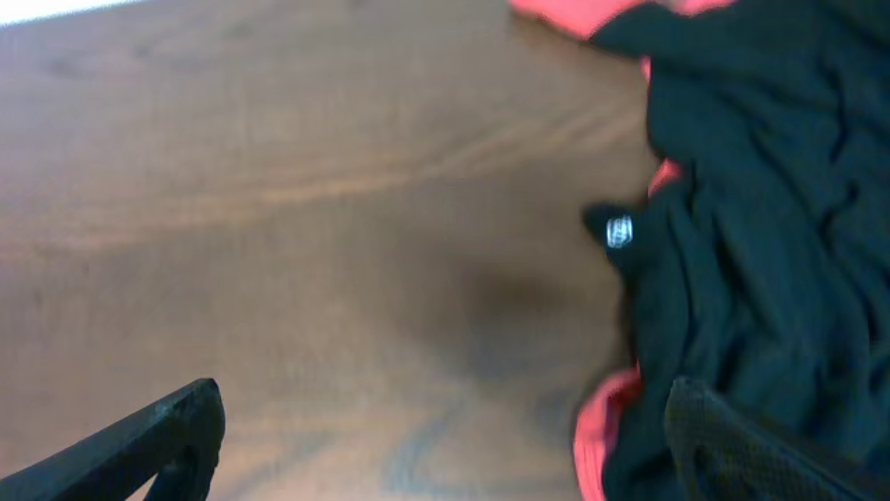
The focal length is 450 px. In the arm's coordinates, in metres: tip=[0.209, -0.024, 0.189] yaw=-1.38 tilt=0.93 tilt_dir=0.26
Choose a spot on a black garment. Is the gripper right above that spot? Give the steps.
Black garment: pixel (753, 262)
Going straight down, the gripper lands at: (471, 465)
Offset right in the image ≈ 0.174 m
Offset up in the image ≈ 0.108 m
Image right, in the arm's axes = (cos(yaw), sin(yaw)) = (cos(-1.38), sin(-1.38)) = (0.190, -0.982)
Image up, in the arm's axes = (-sin(yaw), cos(yaw)) = (0.982, 0.190)
Move = offset right × image right + offset up × image up = 0.174 × (0.190, -0.982) + 0.108 × (0.982, 0.190) = (0.139, -0.150) m
New position = tip + move = (0.209, -0.024) + (0.139, -0.150) = (0.348, -0.174) m
Length of the move = √(0.139² + (-0.150)²) = 0.205 m
Lined up (within 0.02 m)? 0.205 ≥ 0.02, so no
